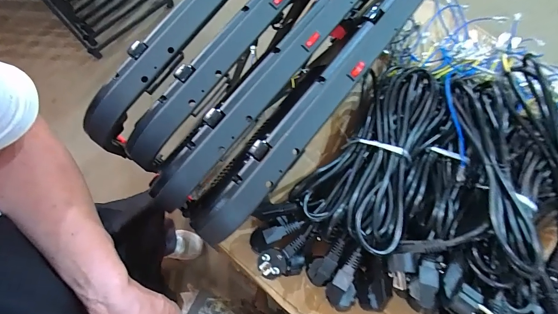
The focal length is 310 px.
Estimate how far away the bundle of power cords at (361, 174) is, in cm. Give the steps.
Opposite edges: (416, 68), (338, 310)
True span ≈ 34.7 cm
Apparent span = √((416 − 338)² + (310 − 68)²) = 254 px
Distance from the camera = focal length × true span ÷ apparent span = 310 × 34.7 ÷ 254 = 42.4 cm
